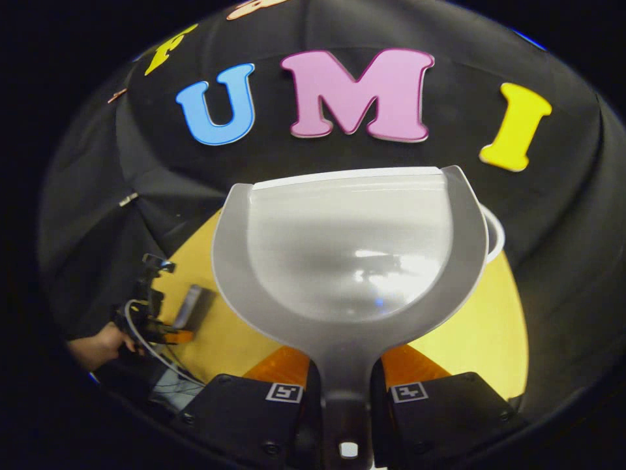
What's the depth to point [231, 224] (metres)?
0.168 m
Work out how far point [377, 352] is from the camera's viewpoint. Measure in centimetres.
9.4 cm
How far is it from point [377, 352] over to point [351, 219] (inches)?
4.4 in
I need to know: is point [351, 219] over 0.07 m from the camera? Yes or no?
yes
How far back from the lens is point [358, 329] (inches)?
4.9 in
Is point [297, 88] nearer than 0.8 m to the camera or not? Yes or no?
yes
